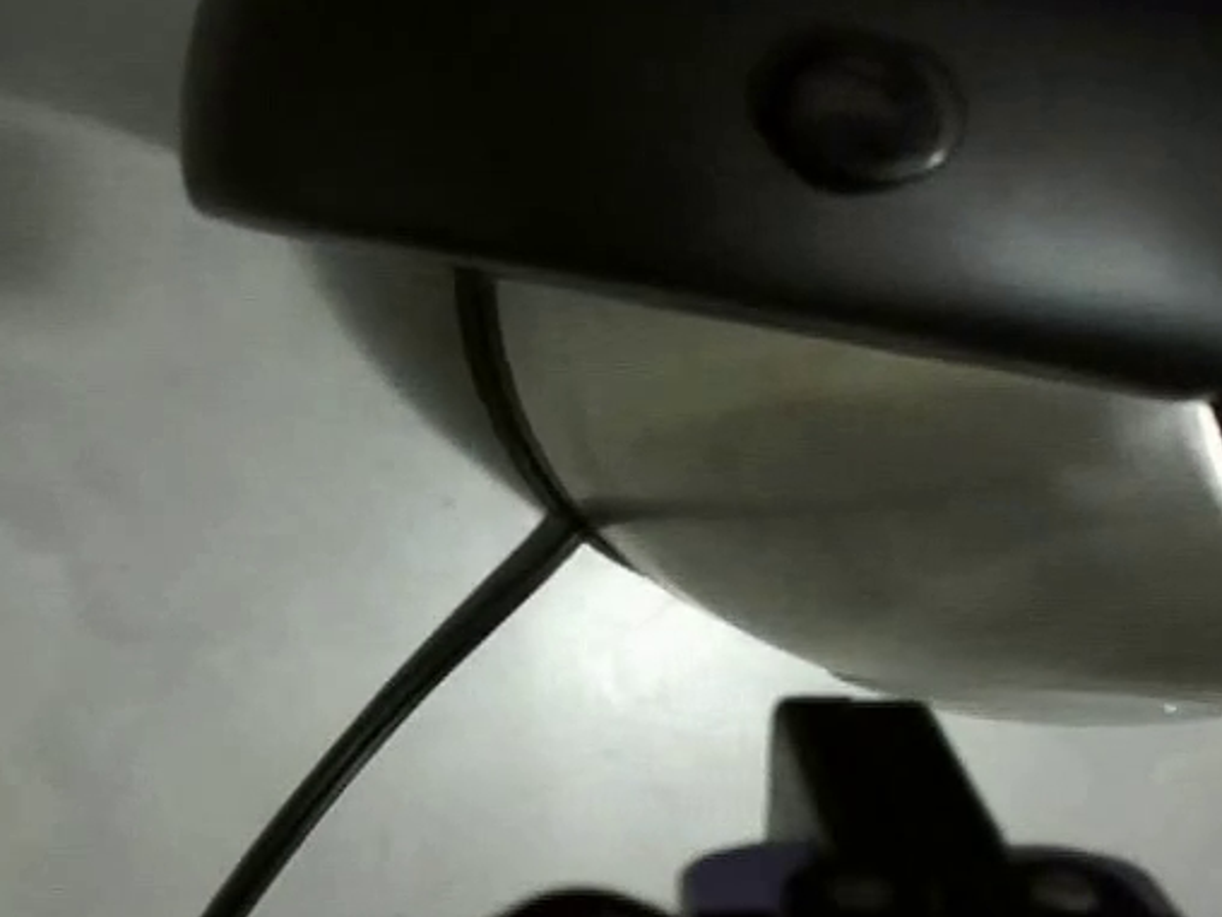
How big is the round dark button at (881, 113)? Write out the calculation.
True span ~ 1.9 cm
Endpoints: (758, 113), (961, 113)
Apparent span = 961 - 758 = 203 px
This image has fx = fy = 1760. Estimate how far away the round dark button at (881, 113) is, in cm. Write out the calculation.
Depth = focal length * true span / apparent span = 1760 * 1.9 / 203 = 16.5 cm
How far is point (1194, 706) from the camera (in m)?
0.24
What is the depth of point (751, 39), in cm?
16.3
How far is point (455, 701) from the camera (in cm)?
40.4
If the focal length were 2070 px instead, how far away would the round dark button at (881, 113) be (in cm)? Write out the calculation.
Depth = focal length * true span / apparent span = 2070 * 1.9 / 203 = 19.4 cm
